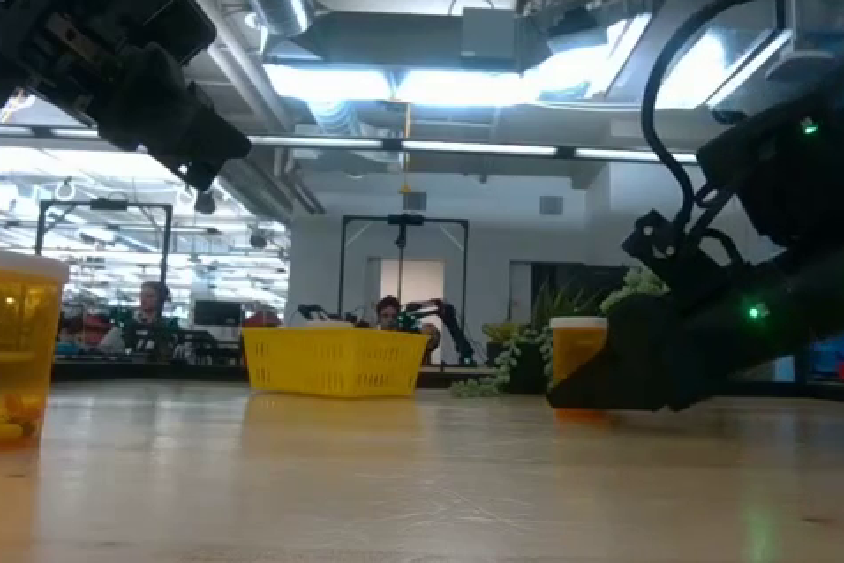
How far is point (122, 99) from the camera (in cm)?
34.7
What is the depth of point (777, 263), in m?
0.33
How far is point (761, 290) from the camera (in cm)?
32.7
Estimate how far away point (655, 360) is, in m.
0.29
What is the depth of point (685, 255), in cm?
34.0
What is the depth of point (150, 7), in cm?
37.0
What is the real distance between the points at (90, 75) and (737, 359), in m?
0.43
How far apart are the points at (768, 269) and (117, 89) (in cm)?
40.0
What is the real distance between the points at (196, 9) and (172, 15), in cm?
1.7
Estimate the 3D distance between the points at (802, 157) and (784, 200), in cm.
2.3
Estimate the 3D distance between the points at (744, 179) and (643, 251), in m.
0.07
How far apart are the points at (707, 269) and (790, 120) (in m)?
0.09
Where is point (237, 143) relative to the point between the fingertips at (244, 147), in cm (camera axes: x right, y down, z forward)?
-0.3, -0.1, -0.4
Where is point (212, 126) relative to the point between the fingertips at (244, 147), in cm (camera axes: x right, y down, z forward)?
-1.8, -1.2, -0.5
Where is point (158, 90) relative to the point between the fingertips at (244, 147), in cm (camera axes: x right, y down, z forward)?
-5.4, -3.5, -0.3
